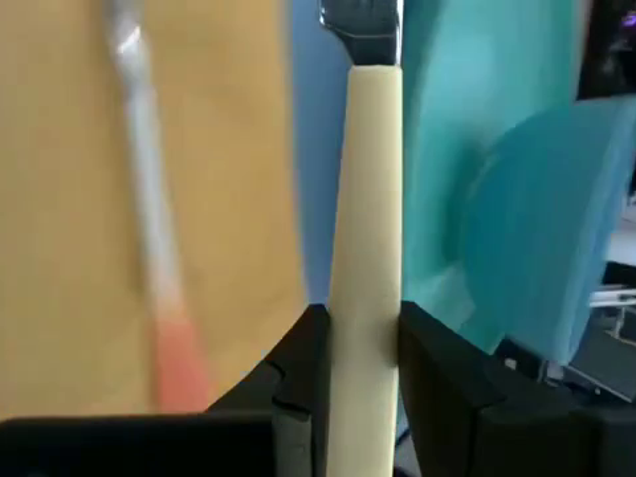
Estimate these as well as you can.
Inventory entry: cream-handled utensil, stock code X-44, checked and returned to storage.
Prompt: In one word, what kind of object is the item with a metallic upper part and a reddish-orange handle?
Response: Utensil

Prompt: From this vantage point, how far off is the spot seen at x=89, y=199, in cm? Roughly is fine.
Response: 11 centimetres

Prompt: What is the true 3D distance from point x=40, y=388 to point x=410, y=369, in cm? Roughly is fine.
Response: 9 centimetres

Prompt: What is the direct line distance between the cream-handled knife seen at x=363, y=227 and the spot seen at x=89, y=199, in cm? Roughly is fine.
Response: 7 centimetres

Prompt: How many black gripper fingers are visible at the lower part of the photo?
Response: There are two black gripper fingers visible.

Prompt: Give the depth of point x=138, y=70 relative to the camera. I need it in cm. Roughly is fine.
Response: 11 centimetres

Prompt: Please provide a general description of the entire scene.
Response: A black gripper holds a utensil by its cream handle, with part of its metal neck visible at the top. Behind it, a blurred utensil with a reddish-orange handle lies on a tan surface to the left, and teal and blue items appear to the right.

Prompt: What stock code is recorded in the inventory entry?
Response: X-44

